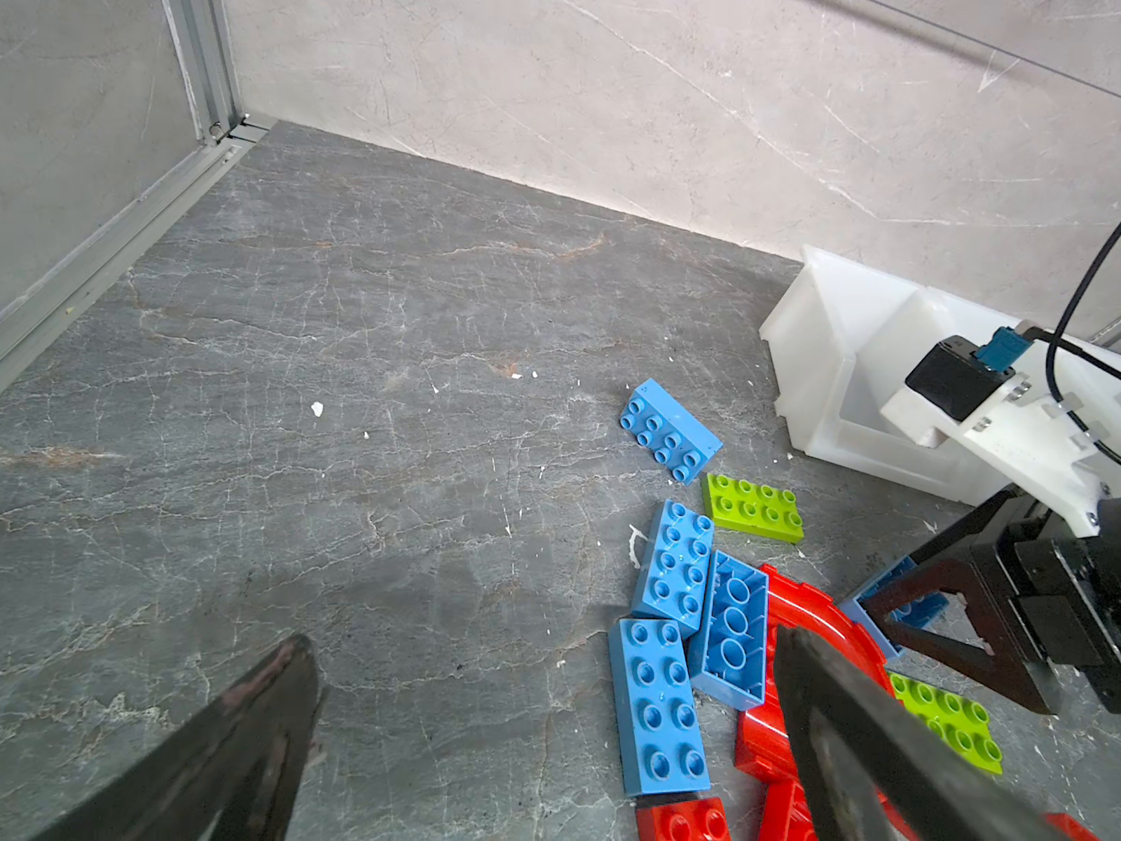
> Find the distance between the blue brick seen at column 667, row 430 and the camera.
approx. 310 millimeters
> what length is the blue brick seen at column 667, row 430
approx. 63 millimeters
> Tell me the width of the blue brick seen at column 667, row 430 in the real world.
approx. 34 millimeters
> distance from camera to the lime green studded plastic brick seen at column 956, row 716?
approx. 253 millimeters
